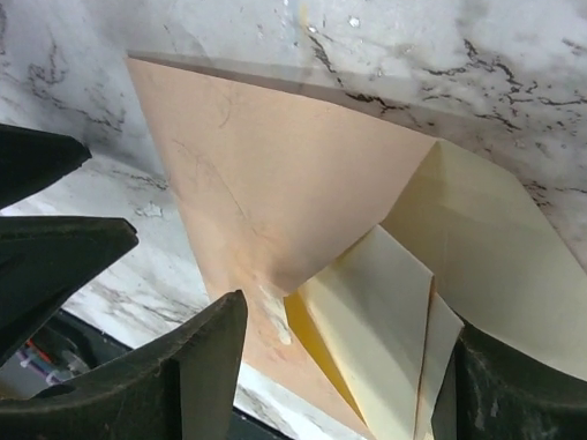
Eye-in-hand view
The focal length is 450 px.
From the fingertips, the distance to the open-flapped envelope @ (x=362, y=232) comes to 28 mm.
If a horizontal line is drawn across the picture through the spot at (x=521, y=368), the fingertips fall above it.
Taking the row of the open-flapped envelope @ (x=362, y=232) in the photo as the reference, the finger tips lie below it.
